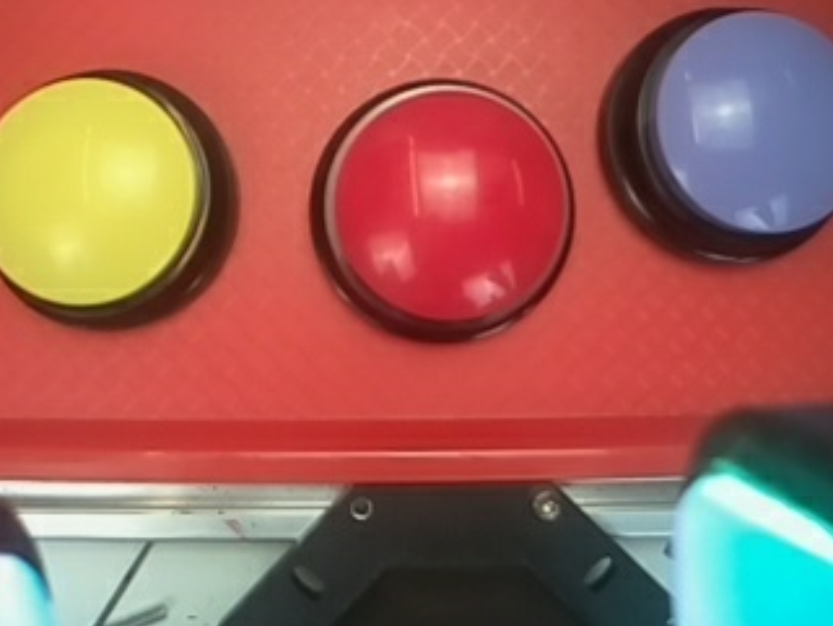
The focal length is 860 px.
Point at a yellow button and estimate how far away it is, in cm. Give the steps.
Location: (99, 196)
Opposite edges: (79, 80), (108, 325)
Size in the image = √((108 − 79)² + (325 − 80)²) = 247 px
Physical size ≈ 8.1 cm
Depth = focal length × physical size ÷ size in the image = 860 × 8.1 ÷ 247 = 28.2 cm
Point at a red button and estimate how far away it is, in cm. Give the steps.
Location: (442, 209)
Opposite edges: (355, 122), (533, 300)
Size in the image = √((533 − 355)² + (300 − 122)²) = 252 px
Physical size ≈ 8.2 cm
Depth = focal length × physical size ÷ size in the image = 860 × 8.2 ÷ 252 = 28.0 cm
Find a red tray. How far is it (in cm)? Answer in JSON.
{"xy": [369, 435], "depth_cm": 29.0}
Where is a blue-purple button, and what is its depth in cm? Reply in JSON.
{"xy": [743, 131], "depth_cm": 27.1}
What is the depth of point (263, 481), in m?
0.283
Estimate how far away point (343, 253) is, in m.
0.278
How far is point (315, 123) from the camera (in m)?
0.304
